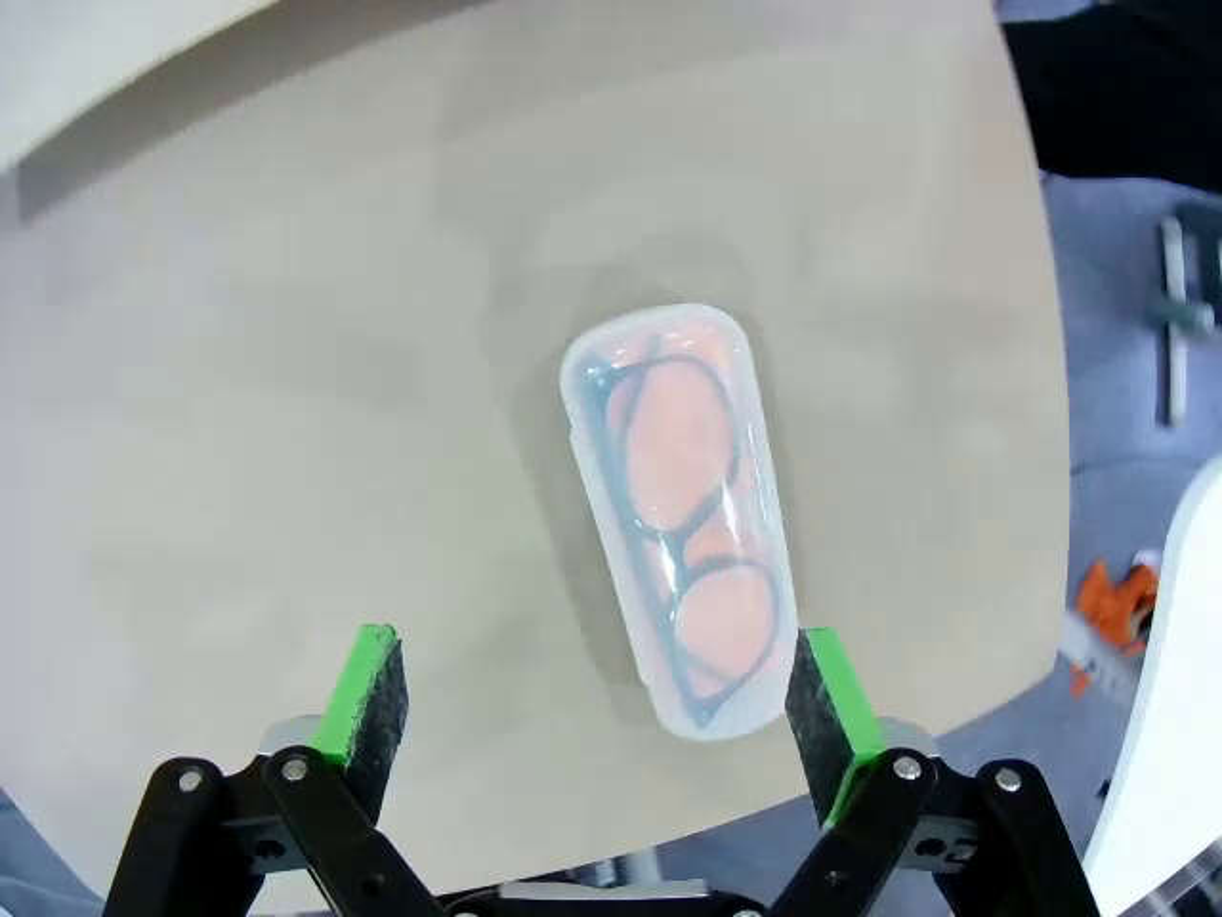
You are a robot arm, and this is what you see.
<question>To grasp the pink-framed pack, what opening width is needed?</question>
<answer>66mm</answer>
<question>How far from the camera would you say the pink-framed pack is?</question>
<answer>247mm</answer>
